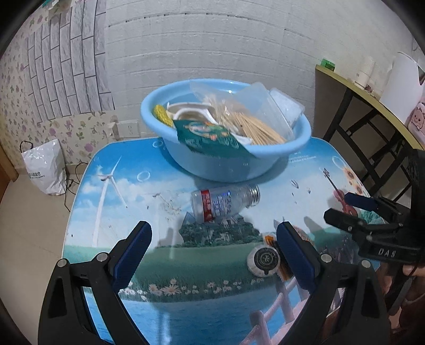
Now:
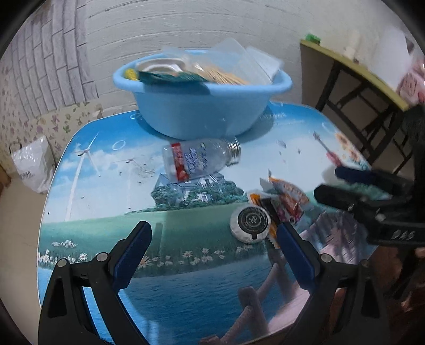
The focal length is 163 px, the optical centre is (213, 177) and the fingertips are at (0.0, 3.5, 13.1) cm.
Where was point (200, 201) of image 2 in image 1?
[223, 240]
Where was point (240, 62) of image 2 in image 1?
[264, 106]
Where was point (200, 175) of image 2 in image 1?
[224, 217]
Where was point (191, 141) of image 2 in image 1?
[218, 188]
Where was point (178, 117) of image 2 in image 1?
[207, 163]
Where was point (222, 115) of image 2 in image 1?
[246, 161]
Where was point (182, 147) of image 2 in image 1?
[210, 194]
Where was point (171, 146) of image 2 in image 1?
[201, 192]
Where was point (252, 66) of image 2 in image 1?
[275, 111]
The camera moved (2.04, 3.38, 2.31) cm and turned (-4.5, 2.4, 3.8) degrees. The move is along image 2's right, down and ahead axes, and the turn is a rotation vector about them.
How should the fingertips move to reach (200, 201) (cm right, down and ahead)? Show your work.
Same point in image 1: (223, 240)
Lens distortion: too large to triangulate
Estimated depth ≈ 15.9 cm
Right of the camera = (x − centre x) × depth / focal length = (200 − 213) × 15.9 / 163 = -1.3 cm
Down from the camera = (y − centre y) × depth / focal length = (201 − 177) × 15.9 / 163 = 2.3 cm
Offset = (right, down, depth) − fingertips = (-1.3, 2.3, 15.9) − (0.0, 3.5, 13.1) = (-1.3, -1.2, 2.8) cm
Between the fingers? no
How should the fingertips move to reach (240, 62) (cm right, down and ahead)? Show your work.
Same point in image 1: (264, 106)
Lens distortion: too large to triangulate
Estimated depth ≈ 17.8 cm
Right of the camera ≈ 3.6 cm
Down from the camera ≈ -15.5 cm
Offset = (right, down, depth) − fingertips = (3.6, -15.5, 17.8) − (0.0, 3.5, 13.1) = (3.6, -19.0, 4.7) cm
Between the fingers? no
